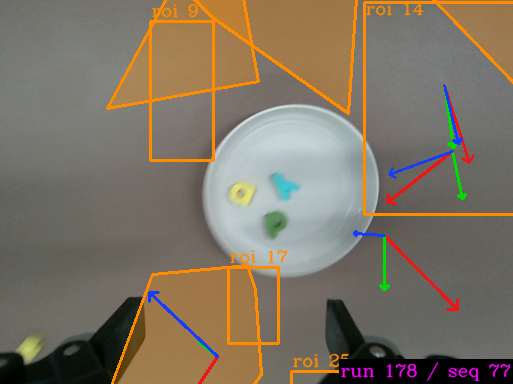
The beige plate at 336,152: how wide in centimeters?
20.0
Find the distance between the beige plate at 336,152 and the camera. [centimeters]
35.6
